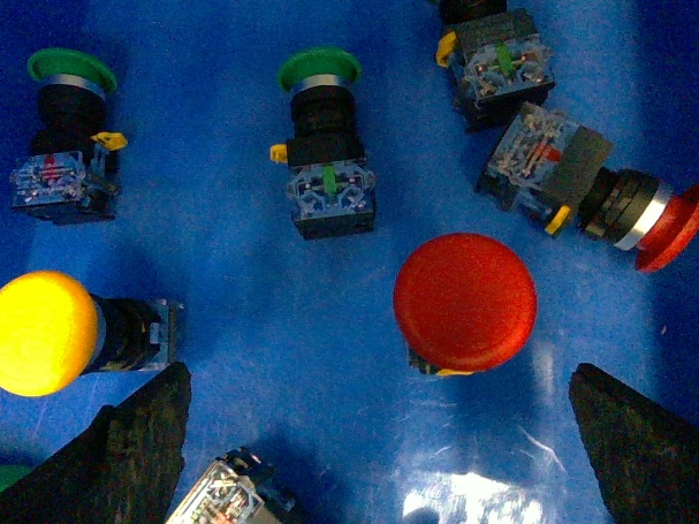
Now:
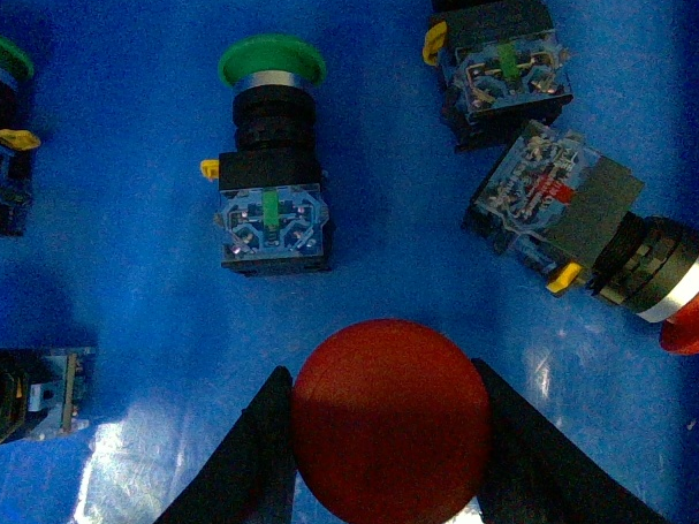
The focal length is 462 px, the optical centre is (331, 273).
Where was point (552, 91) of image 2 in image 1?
[539, 80]
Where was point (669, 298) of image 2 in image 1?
[636, 228]
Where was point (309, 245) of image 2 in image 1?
[361, 206]
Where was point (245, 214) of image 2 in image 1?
[309, 185]
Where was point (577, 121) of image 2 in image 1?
[560, 103]
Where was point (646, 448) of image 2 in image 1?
[630, 351]
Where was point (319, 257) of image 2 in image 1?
[369, 214]
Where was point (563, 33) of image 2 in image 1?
[545, 36]
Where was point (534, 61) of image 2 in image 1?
[525, 58]
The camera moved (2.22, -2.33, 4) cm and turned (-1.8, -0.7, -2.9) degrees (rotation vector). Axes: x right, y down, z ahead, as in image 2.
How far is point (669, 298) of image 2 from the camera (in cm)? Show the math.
Match in image 1: (636, 228)
Lens distortion: small
With the camera's turn undone = (636, 228) rotated by (1.8, 0.7, 2.9) degrees = (647, 229)
Parallax in y = 229 − 298 = -69 px
Pixels from centre = 229 − 273 = -44 px
Depth = (focal length × move down − pixels from centre × move ahead) ÷ parallax = (462 × (-2.33) − (-44) × 4) ÷ (-69) = (-1076.46 − (-176)) ÷ (-69) = -900.46 ÷ (-69) = 13.1 cm
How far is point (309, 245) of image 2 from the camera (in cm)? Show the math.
Match in image 1: (361, 206)
Lens distortion: small
With the camera's turn undone = (361, 206) rotated by (1.8, 0.7, 2.9) degrees = (371, 193)
Parallax in x = 371 − 309 = 62 px
Pixels from centre = 371 − 331 = 40 px
Depth = (focal length × move right − pixels from centre × move ahead) ÷ parallax = (462 × 2.22 − 40 × 4) ÷ 62 = (1025.64 − 160) ÷ 62 = 865.64 ÷ 62 = 14.0 cm
